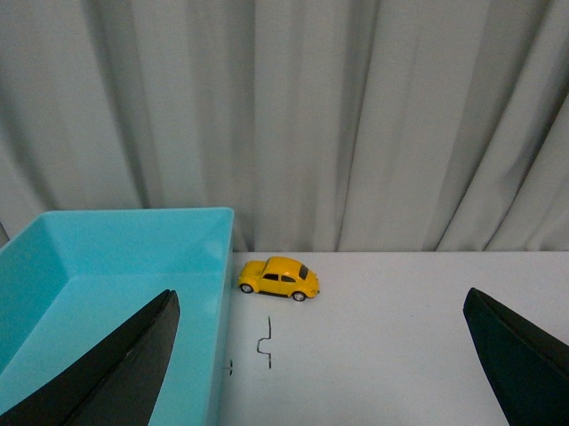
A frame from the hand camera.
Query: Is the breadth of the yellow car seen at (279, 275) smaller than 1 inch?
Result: no
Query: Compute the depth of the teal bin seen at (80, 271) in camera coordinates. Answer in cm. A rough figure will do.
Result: The teal bin seen at (80, 271) sits about 48 centimetres away.
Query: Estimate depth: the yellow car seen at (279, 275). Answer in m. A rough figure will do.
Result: Roughly 0.44 metres from the viewpoint.
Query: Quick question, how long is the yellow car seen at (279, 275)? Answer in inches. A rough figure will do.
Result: Approximately 4 inches.
